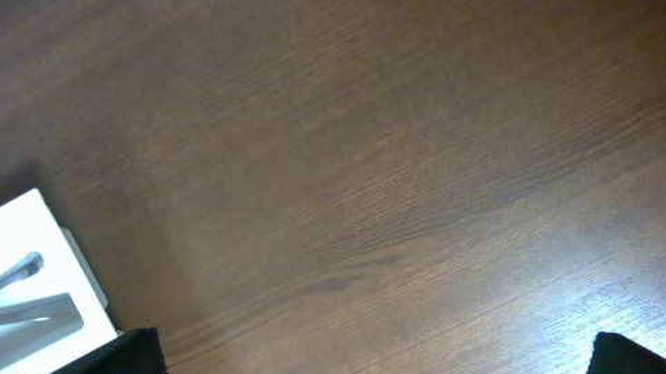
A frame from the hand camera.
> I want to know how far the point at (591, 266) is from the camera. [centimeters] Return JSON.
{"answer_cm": 36}
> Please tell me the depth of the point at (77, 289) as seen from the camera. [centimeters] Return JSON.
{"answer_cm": 37}
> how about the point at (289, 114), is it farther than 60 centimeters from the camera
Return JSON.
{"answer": false}
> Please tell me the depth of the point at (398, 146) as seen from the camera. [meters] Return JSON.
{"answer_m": 0.38}
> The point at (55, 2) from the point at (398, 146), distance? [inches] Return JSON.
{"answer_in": 13}
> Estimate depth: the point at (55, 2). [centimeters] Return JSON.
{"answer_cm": 42}
